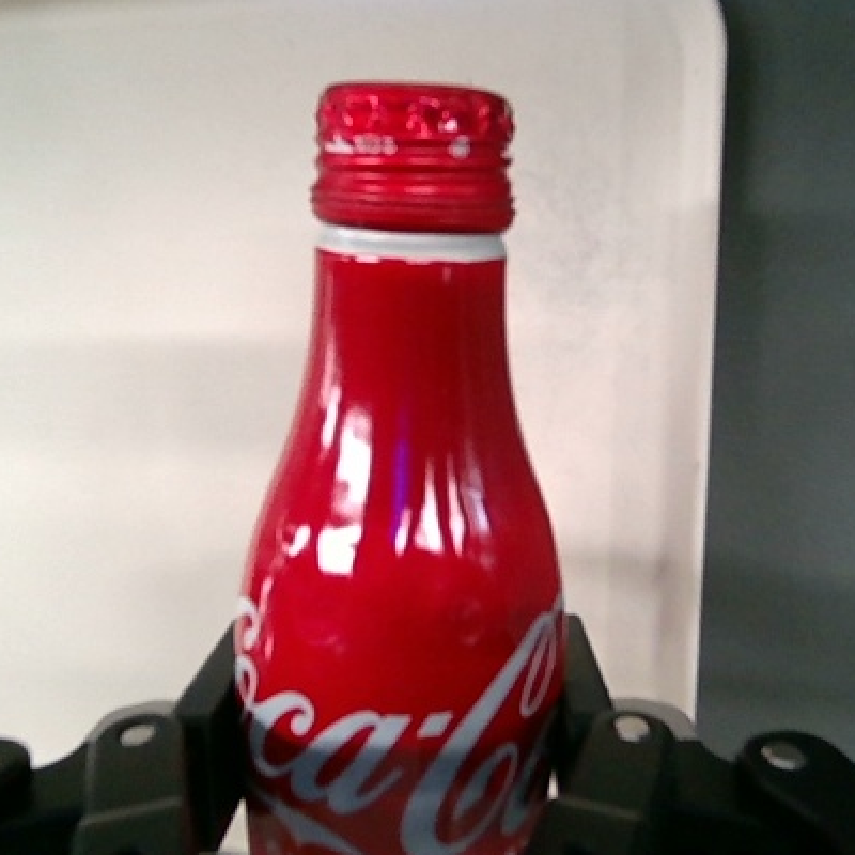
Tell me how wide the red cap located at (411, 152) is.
2.4 centimeters
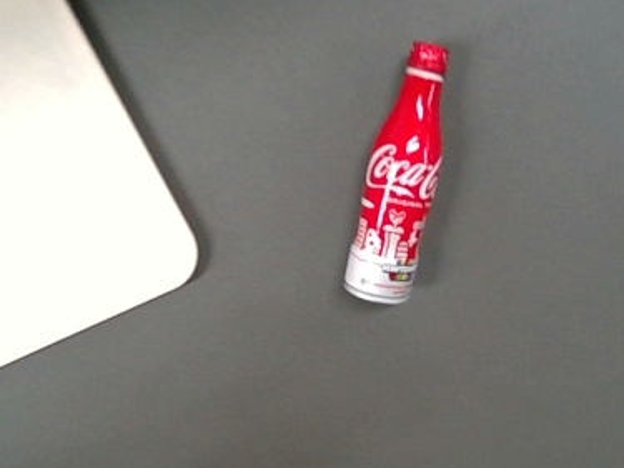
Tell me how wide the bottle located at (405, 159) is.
5.0 centimeters
